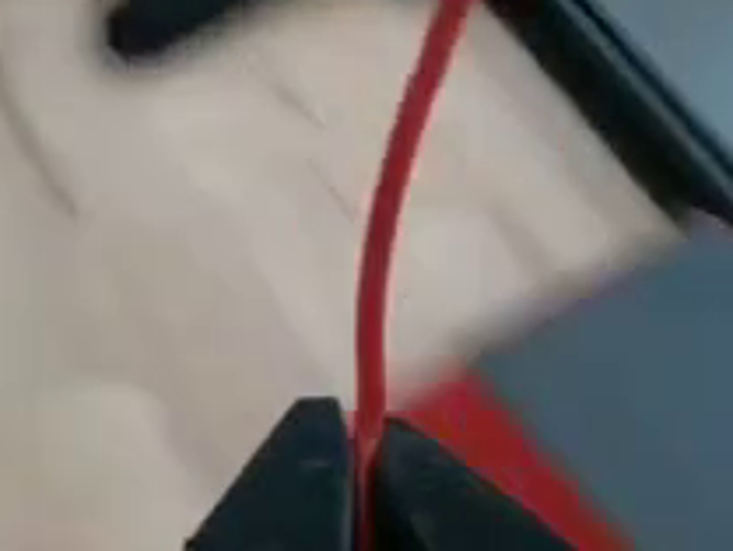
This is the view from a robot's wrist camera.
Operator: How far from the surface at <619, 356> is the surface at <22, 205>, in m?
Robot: approx 0.132 meters
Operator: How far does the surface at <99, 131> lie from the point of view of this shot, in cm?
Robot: Around 27.7 centimeters.
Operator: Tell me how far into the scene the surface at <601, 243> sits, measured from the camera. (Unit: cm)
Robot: That's 33.0 centimeters.
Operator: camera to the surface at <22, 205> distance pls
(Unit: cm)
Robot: The depth is 25.1 centimeters.
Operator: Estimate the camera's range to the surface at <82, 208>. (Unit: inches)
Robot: Estimated at 10.2 inches.
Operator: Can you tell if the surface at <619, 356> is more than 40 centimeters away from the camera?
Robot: No.
